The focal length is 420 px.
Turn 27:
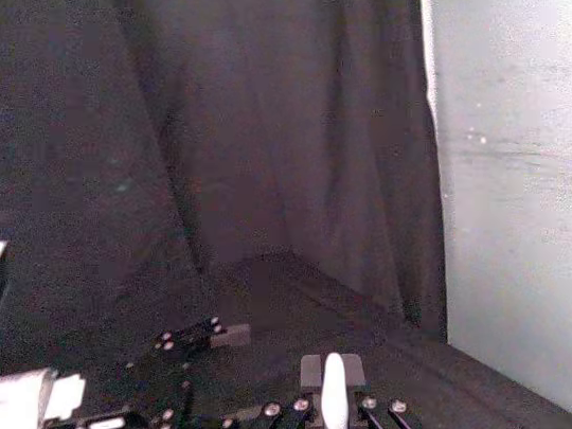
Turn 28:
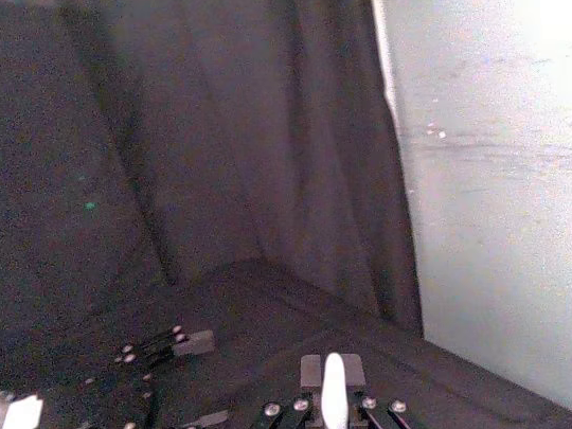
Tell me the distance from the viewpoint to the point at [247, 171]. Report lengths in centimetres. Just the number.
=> 80.2
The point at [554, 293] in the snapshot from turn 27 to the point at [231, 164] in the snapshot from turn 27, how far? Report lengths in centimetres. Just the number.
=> 59.6
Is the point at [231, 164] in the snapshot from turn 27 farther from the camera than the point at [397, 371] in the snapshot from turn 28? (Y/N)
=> Y
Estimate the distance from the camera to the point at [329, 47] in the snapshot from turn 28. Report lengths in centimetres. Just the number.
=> 75.2
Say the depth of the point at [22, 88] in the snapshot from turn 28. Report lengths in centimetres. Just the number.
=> 62.6
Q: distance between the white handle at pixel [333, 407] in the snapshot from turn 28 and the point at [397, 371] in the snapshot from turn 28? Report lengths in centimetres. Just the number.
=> 34.1
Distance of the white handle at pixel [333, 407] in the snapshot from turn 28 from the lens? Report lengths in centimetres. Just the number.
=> 13.5
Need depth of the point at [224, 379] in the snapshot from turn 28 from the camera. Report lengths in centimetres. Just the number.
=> 49.8
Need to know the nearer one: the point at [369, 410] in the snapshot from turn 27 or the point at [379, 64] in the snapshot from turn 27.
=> point at [369, 410] in the snapshot from turn 27
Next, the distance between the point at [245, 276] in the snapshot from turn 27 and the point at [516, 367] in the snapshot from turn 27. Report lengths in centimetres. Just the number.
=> 54.6
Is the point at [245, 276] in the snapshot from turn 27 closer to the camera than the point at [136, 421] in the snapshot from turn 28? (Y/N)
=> N
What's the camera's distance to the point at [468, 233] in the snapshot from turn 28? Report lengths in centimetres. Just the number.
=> 74.8
